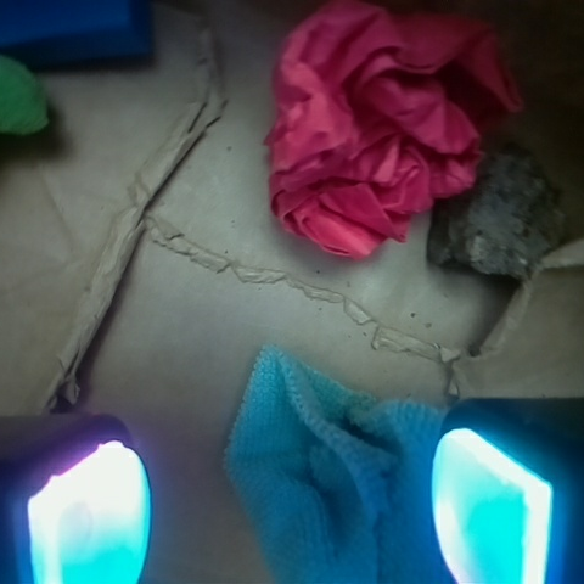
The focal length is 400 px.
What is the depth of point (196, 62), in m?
0.115
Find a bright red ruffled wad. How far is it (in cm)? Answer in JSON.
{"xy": [380, 122], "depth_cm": 8.4}
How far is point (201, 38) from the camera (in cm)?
11.4
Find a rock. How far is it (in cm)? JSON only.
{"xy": [498, 222], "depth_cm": 9.7}
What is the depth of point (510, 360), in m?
0.123
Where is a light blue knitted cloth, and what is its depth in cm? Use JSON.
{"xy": [325, 467], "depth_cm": 9.4}
